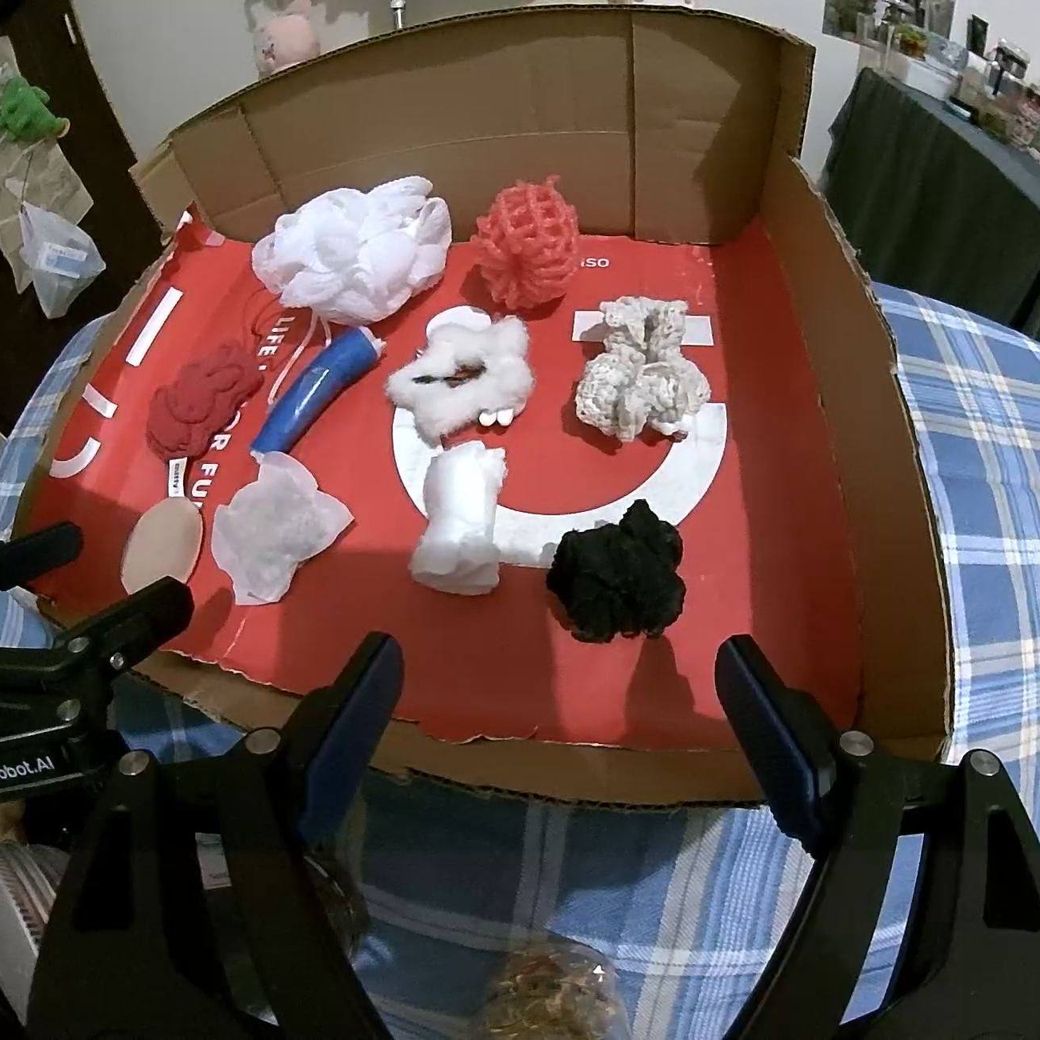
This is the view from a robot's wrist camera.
Does the black pompom have a width below 8 cm? (yes/no)
yes
How far should the cardboard box at 669,117 move left/right, up/down and forward/back, in the camera's frame, to reach where the black pompom at 615,579 is? Use centimeters.
left by 3.8 cm, down by 20.6 cm, back by 4.4 cm
Depth from the camera, the black pompom as reference: is the blue tube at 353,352 closer or farther?
farther
Relative to the photo, should the black pompom be pushed down or up so it arrives at the blue tube?
up
The black pompom: which way does the white cotton wad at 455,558 have to move to get there, right or left?
right
Toward which side of the image, left or right, must the blue tube move to be horizontally centred?
right
Looking through the camera, how would the cardboard box at 669,117 have to move, left/right, up/down and forward/back, to end up at the red fuzzy ball at 526,236? Use centimeters.
left by 6.6 cm, down by 7.6 cm, forward by 0.4 cm
